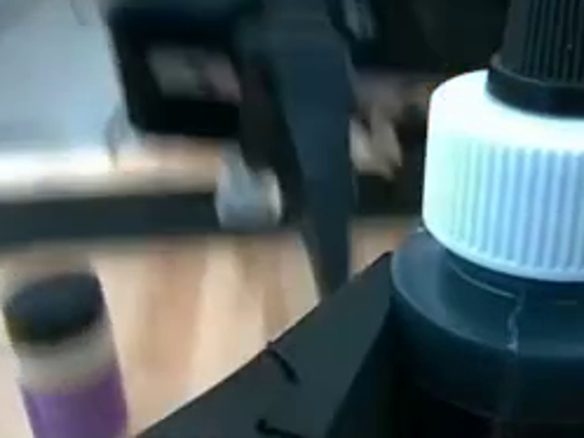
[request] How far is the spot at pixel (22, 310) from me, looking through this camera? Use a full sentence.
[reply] The range from the camera to the spot at pixel (22, 310) is 390 mm.
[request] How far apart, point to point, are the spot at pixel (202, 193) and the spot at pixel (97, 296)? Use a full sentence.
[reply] Going straight from the spot at pixel (202, 193) to the spot at pixel (97, 296) covers 289 mm.
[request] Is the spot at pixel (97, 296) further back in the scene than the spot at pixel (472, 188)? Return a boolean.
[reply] true
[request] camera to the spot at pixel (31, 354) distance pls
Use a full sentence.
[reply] Measured from the camera, the spot at pixel (31, 354) is 395 mm away.
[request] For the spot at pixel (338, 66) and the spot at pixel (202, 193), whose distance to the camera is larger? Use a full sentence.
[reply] Of the spot at pixel (338, 66) and the spot at pixel (202, 193), the one sitting further away is the spot at pixel (202, 193).
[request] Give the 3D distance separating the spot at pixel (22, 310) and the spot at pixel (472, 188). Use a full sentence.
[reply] The actual distance between the spot at pixel (22, 310) and the spot at pixel (472, 188) is close to 343 mm.
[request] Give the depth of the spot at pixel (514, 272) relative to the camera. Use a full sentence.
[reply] In this image, the depth of the spot at pixel (514, 272) is roughly 80 mm.
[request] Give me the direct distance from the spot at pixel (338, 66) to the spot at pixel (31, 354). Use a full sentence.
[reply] A string stretched from the spot at pixel (338, 66) to the spot at pixel (31, 354) would measure 259 mm.
